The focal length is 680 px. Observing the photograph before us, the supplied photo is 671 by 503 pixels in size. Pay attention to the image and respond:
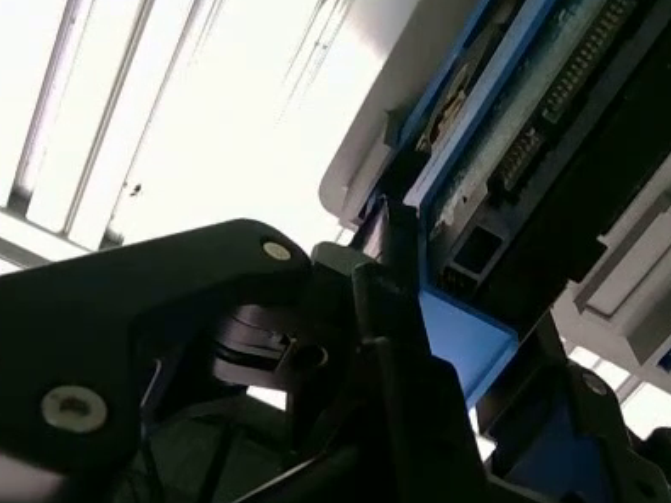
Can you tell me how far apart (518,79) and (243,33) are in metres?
0.153

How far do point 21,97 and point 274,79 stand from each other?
10.0 cm

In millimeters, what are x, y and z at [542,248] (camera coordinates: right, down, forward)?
(36, 0, 113)

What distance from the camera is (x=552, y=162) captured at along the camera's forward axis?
0.112 metres

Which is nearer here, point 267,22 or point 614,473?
point 614,473

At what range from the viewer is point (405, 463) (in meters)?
0.073

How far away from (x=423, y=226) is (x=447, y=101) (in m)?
0.060

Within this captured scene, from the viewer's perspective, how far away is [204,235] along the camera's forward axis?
0.105 meters

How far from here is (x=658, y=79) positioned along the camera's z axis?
99 mm

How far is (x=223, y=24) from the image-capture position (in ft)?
0.855

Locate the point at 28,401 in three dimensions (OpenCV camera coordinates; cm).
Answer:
(-3.0, 1.5, 6.7)

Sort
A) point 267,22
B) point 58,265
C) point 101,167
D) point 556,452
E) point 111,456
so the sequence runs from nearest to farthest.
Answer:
1. point 111,456
2. point 58,265
3. point 556,452
4. point 267,22
5. point 101,167

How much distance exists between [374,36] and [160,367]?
0.188m

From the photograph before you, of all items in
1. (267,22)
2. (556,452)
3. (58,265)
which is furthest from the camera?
(267,22)

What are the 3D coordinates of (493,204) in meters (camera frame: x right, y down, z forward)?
(0.028, -0.008, 0.118)

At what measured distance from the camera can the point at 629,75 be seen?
101 mm

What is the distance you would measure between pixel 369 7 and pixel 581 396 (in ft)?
0.596

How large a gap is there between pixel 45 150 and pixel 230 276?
0.222 m

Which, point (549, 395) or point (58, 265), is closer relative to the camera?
point (58, 265)

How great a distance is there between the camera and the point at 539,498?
8.7cm

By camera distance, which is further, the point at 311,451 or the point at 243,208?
the point at 243,208

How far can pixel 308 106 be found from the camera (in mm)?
269

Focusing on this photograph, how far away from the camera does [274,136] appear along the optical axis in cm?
27.6
